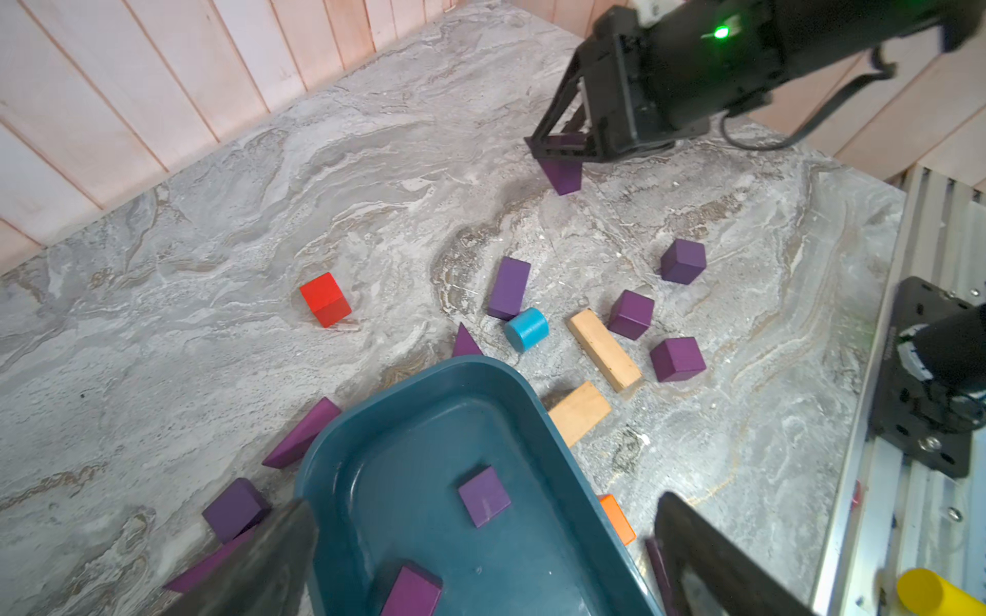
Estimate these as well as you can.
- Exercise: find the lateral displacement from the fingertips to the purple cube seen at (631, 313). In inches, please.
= right by 5.2
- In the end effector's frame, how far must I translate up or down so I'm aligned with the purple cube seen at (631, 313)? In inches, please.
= down by 2.1
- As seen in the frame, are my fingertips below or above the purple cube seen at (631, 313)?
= below
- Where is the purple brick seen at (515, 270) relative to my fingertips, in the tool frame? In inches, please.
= right by 1.2, down by 1.2, forward by 10.3
